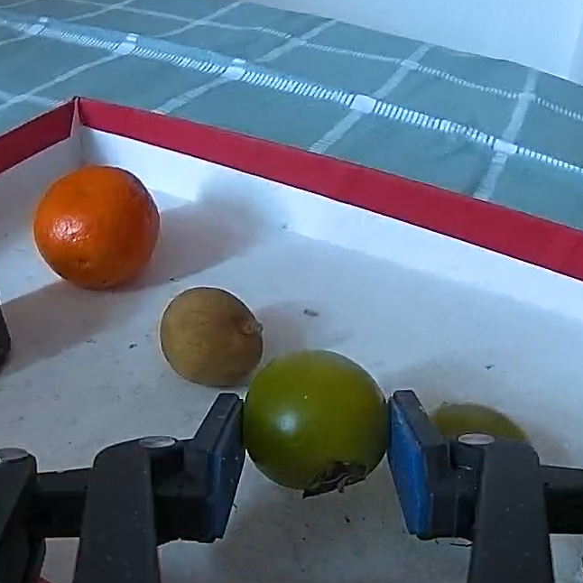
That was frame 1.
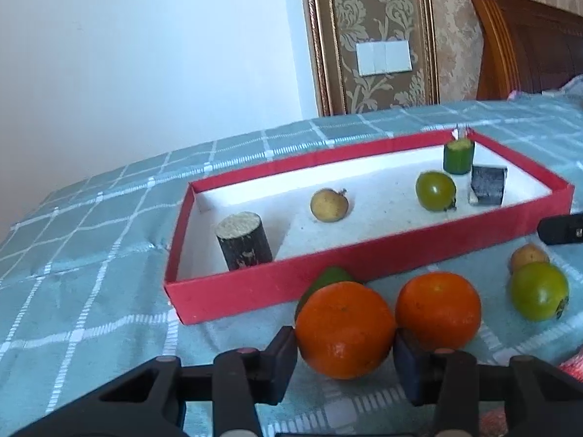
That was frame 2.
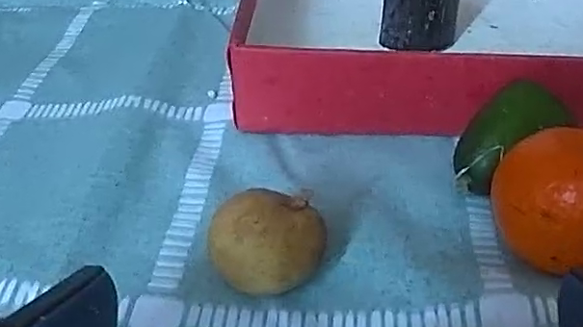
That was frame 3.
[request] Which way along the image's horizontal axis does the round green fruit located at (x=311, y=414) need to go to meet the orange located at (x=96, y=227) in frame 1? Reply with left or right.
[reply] Left.
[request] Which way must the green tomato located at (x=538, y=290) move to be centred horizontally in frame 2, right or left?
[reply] Left.
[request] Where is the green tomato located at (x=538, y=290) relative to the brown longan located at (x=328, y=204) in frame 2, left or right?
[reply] Right.
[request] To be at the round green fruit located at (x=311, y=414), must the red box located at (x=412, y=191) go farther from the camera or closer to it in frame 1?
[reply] Closer.
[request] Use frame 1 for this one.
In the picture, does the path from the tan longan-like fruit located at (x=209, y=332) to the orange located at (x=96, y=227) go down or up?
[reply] Up.
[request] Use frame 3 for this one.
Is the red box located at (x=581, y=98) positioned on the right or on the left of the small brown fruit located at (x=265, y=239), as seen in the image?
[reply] Right.
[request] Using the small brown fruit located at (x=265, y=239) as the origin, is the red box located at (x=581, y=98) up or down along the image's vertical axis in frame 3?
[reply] Up.
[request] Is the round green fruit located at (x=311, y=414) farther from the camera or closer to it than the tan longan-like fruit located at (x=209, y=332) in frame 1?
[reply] Closer.
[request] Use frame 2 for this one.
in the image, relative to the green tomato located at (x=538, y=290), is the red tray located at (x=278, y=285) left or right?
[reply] Left.
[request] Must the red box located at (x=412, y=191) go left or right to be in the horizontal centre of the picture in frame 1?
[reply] Left.
